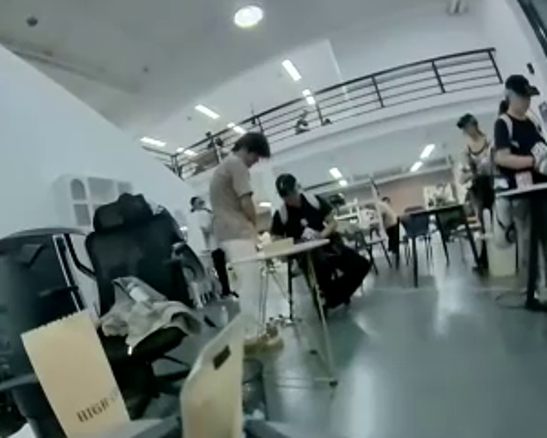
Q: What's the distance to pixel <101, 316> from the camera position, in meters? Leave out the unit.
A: 1.21
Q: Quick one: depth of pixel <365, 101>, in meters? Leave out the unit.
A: 5.97
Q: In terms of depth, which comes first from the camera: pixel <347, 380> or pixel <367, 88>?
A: pixel <347, 380>
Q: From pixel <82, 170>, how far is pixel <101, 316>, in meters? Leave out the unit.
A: 2.33
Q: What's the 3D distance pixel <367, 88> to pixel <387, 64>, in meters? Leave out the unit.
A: 0.65
